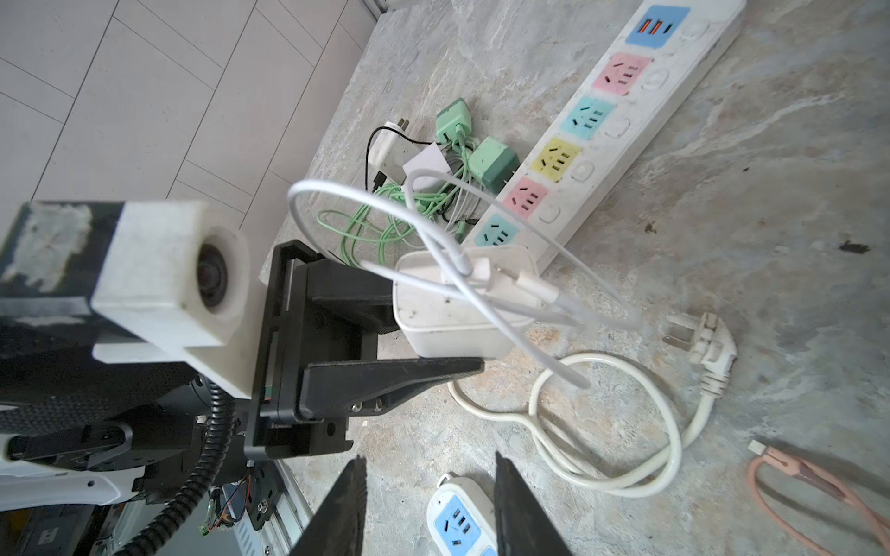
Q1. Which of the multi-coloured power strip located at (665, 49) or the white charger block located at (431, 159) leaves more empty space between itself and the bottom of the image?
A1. The multi-coloured power strip

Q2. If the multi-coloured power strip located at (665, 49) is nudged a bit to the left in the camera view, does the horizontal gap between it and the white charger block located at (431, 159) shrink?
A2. Yes

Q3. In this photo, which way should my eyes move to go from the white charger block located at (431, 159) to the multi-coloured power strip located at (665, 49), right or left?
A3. Right

